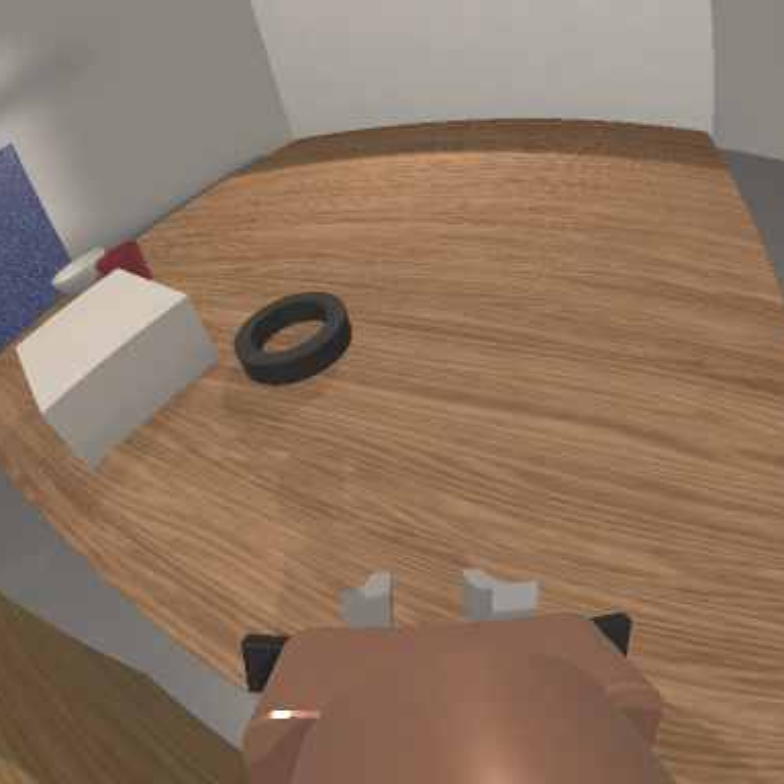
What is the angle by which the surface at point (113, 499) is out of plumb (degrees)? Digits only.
90
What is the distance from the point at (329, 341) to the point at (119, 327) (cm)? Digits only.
20
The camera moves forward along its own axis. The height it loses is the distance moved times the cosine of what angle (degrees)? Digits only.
47
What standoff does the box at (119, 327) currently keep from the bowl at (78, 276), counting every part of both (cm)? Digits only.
25
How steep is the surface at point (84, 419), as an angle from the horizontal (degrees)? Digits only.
90
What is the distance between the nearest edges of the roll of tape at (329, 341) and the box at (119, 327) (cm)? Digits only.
3
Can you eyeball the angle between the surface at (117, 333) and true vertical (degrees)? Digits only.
89
